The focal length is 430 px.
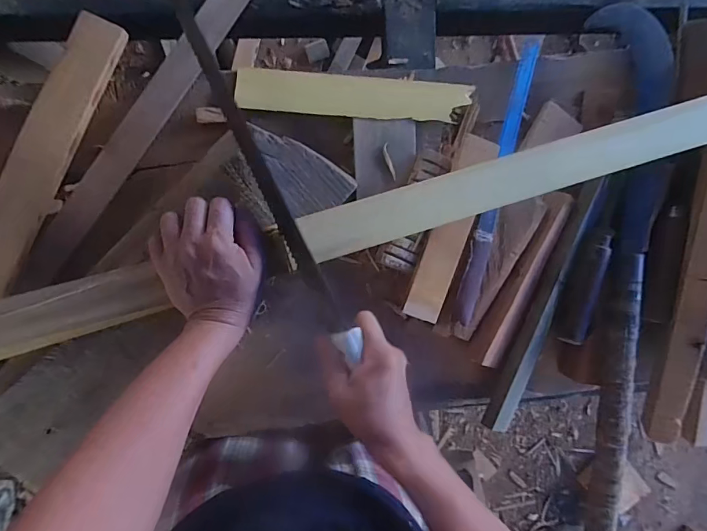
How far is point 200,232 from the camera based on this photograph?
364mm

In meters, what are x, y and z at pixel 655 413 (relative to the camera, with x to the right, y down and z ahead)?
(0.354, 0.173, 0.510)

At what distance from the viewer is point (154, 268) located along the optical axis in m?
0.39

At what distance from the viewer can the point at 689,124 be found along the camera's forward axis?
0.44 meters

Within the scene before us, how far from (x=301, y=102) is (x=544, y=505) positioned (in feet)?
4.70

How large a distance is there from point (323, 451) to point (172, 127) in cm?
41.6

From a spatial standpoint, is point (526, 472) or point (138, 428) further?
point (526, 472)

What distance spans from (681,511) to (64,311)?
1821mm

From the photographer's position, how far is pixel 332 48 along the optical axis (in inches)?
42.19

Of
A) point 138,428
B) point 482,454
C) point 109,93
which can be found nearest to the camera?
point 138,428

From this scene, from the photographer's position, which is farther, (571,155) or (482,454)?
(482,454)

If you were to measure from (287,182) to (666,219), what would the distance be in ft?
1.43

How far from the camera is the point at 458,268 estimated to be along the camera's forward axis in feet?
1.58

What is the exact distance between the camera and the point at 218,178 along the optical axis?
409 mm

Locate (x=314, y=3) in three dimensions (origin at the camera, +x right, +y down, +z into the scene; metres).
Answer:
(-0.045, -0.297, 0.489)

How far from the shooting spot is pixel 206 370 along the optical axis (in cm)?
34.3

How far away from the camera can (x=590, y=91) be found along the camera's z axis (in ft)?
1.68

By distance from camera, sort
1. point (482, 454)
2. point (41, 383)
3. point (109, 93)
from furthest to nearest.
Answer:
point (482, 454) → point (109, 93) → point (41, 383)

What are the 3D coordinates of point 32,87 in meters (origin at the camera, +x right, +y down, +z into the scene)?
(-0.347, -0.193, 0.462)

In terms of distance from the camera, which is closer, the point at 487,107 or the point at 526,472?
the point at 487,107

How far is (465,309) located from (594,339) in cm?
16.1

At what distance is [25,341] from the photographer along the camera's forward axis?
1.300 ft

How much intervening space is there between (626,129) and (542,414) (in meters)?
1.11
